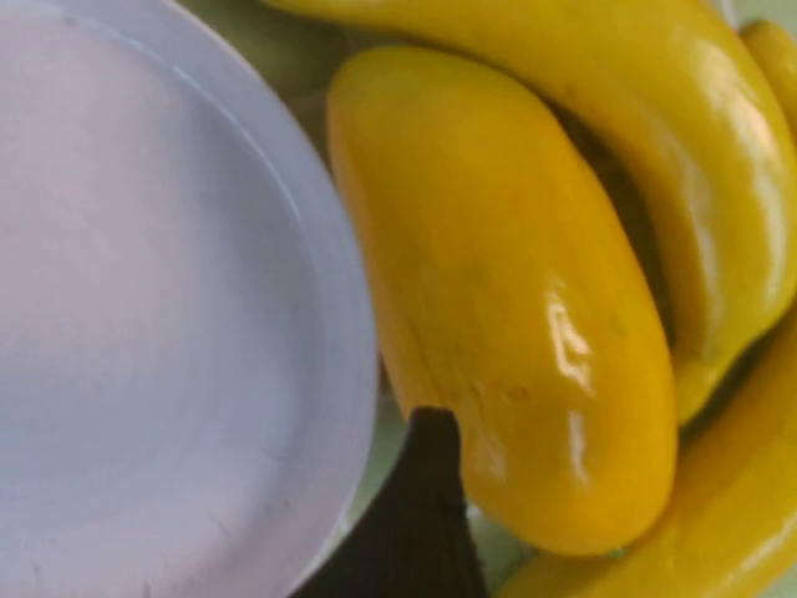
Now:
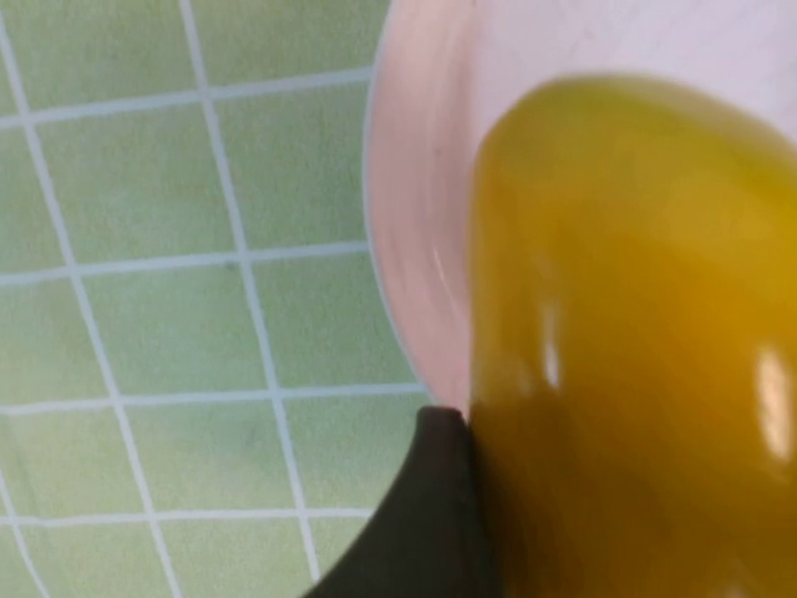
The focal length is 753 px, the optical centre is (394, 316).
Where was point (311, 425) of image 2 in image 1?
out of view
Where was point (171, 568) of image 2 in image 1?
out of view
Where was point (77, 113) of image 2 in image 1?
out of view
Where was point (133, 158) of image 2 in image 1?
out of view
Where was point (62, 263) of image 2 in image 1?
out of view
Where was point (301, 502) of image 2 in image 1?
out of view
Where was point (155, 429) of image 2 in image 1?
out of view
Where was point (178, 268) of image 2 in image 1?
out of view
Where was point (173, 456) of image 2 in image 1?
out of view
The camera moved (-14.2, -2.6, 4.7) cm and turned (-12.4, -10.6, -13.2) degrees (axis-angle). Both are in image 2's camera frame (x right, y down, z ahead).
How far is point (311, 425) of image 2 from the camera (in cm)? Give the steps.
Same point in image 1: out of view, so can't triangulate
Estimated depth ~ 20.7 cm
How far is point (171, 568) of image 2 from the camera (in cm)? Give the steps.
Same point in image 1: out of view, so can't triangulate
Estimated depth ~ 23.6 cm
